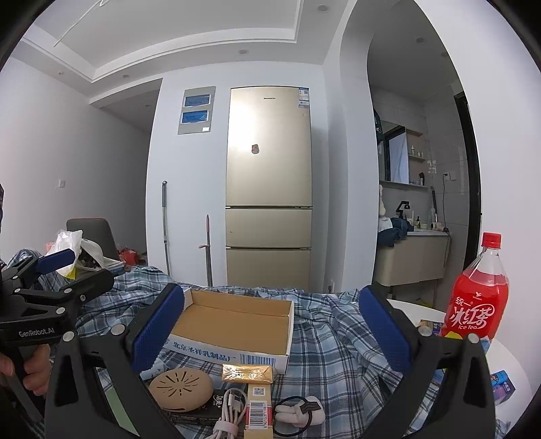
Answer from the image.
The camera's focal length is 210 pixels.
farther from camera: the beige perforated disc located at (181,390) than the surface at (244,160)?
nope

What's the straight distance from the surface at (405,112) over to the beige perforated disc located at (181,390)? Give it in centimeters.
~252.1 centimeters

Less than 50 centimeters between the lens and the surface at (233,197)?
nope

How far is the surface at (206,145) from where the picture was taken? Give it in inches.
Approximately 66.4 inches.

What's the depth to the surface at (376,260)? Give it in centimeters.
Estimated at 140.9 centimeters.

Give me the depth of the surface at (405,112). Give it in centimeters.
Close to 161.2 centimeters.

